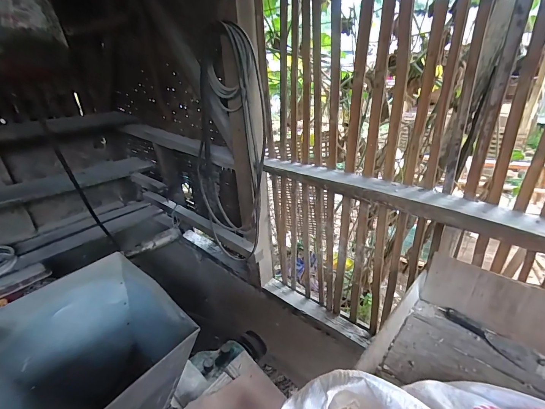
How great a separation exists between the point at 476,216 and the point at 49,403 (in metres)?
0.90

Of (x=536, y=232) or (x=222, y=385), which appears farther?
(x=536, y=232)

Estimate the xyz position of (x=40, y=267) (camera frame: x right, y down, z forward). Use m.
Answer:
(-1.212, 0.328, 1.537)

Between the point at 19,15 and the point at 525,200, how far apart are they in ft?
3.41

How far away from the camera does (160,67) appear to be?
4.072 feet

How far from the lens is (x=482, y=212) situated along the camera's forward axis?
68.7cm

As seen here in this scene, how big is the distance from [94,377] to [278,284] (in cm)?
95.5

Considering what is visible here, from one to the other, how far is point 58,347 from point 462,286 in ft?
2.88

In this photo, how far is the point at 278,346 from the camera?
4.730 ft

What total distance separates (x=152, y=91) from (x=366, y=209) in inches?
43.60

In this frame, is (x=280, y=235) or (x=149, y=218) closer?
(x=280, y=235)

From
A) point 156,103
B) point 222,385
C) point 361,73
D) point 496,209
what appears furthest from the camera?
point 156,103

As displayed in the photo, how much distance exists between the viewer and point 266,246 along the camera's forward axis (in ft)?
4.23

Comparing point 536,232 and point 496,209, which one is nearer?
point 536,232

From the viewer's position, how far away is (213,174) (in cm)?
125.4

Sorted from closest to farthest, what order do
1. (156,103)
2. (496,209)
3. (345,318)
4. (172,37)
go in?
(496,209) → (172,37) → (345,318) → (156,103)

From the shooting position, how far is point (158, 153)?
1.52 metres

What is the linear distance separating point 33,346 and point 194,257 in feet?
4.05

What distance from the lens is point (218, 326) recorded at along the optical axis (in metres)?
1.79

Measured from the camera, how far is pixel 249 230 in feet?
4.01

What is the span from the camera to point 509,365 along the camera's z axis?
0.65 meters

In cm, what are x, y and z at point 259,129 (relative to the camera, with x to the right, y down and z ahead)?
(-4.2, -24.4, 96.4)

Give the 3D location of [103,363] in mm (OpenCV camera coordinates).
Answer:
(-307, 288, 535)
